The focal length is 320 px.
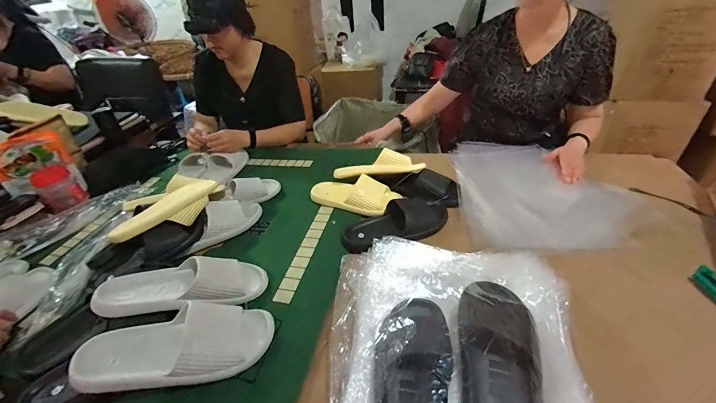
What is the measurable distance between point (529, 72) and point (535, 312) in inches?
28.71

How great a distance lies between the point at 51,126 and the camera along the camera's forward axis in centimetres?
89.2

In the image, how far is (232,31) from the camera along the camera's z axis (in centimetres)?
99.1

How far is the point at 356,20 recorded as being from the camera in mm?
2197

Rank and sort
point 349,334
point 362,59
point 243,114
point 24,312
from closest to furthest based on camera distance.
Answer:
1. point 349,334
2. point 24,312
3. point 243,114
4. point 362,59

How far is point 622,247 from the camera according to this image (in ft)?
2.055

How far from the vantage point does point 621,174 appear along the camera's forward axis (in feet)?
2.813

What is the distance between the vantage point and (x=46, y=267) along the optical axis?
75.1 cm

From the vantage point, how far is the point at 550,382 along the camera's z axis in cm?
43.6

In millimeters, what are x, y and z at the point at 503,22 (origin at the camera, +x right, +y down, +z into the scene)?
(429, -526, 944)

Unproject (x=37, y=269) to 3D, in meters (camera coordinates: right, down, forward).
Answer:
(-0.737, 0.156, 0.736)

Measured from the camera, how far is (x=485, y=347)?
462 mm

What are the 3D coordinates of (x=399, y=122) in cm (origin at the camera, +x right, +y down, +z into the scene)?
(15.1, -28.4, 115.6)

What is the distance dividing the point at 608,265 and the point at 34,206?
138.2 centimetres

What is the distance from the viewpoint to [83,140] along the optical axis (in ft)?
3.508

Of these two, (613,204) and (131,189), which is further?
(131,189)

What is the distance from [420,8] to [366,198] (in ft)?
6.074

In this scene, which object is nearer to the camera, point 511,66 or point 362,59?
point 511,66

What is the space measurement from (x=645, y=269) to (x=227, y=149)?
1106 millimetres

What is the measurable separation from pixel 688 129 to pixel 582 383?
4.954ft

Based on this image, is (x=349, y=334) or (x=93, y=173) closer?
(x=349, y=334)

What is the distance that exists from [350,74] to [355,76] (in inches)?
1.49

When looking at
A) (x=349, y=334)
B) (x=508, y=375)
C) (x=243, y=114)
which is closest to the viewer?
(x=508, y=375)
